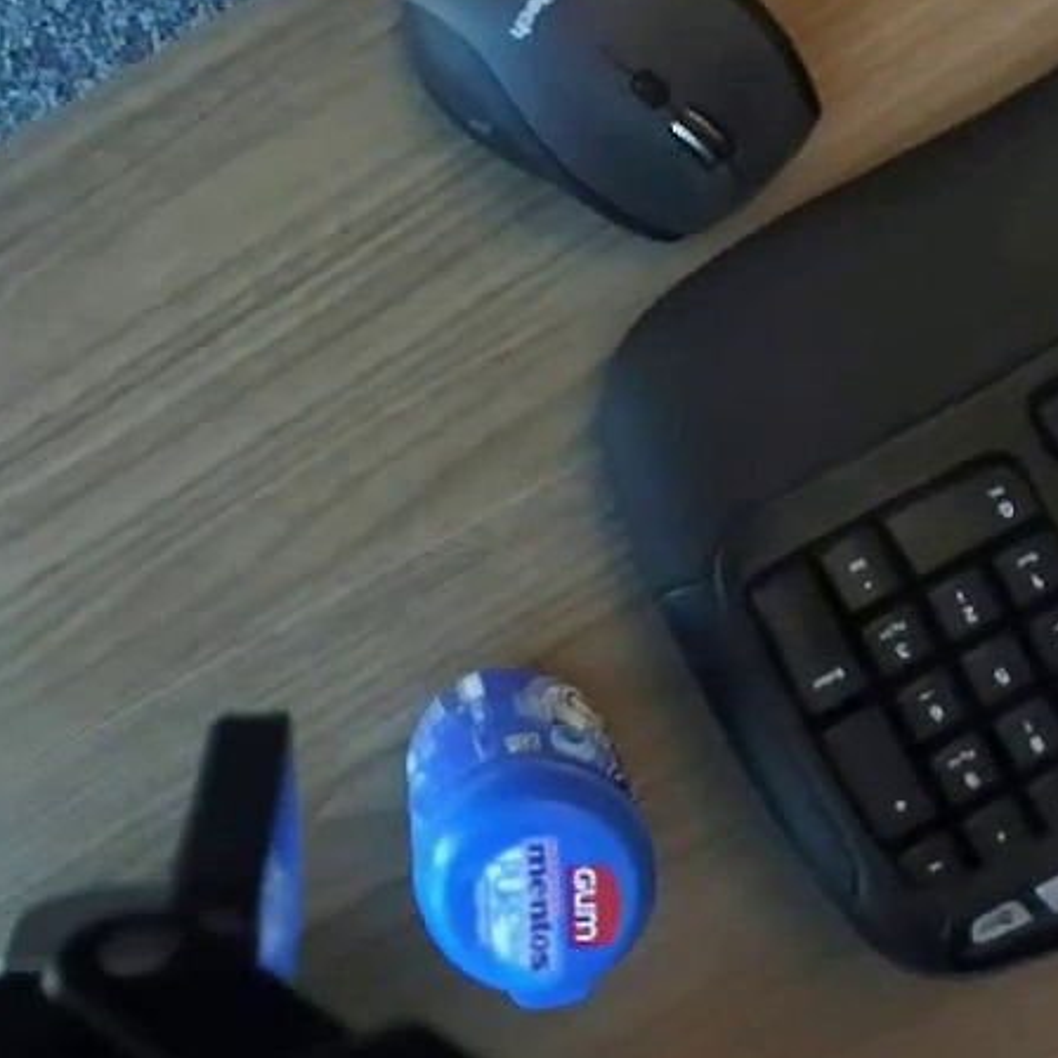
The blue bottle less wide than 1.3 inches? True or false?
False.
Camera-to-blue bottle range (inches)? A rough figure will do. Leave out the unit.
15
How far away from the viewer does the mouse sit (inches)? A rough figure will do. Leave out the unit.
16
